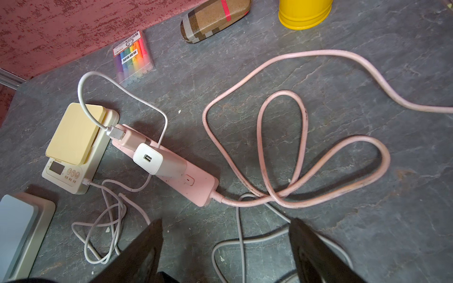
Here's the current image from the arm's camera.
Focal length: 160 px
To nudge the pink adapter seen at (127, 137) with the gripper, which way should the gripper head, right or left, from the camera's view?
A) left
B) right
A) left
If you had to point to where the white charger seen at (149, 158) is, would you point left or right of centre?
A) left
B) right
A) left
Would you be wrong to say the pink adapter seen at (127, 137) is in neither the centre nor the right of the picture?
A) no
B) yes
A) no
